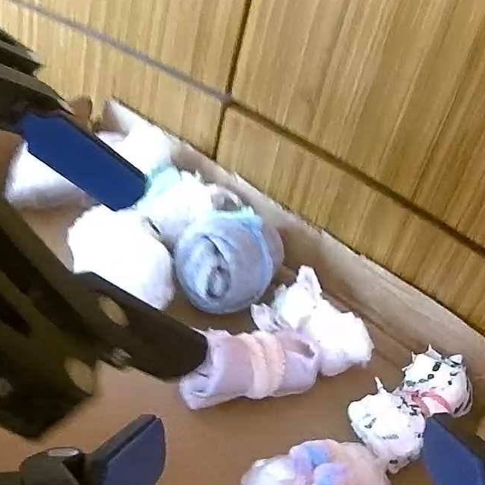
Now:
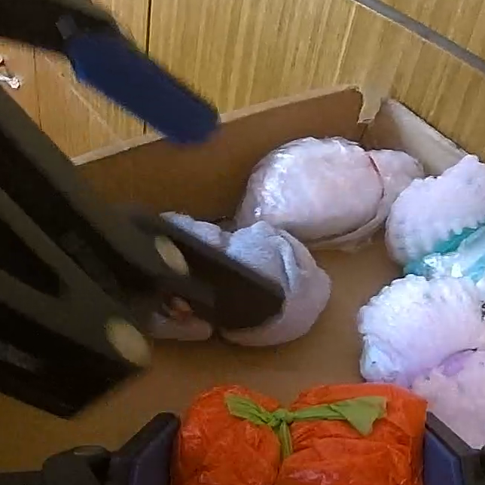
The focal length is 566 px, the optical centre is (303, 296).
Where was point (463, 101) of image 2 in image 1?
[150, 91]
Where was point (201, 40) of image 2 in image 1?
hidden
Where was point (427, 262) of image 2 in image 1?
hidden
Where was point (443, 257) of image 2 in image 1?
hidden
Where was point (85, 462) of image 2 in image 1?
on the gripper
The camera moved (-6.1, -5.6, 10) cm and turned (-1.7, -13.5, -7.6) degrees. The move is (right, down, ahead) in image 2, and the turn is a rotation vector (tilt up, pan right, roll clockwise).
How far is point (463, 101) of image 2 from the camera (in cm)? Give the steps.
Match in image 1: (150, 91)
Lens distortion: too large to triangulate
Depth by eye ≈ 20.6 cm
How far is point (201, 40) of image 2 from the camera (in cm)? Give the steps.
Match in image 1: hidden, so can't triangulate
Depth by eye ≈ 32.1 cm
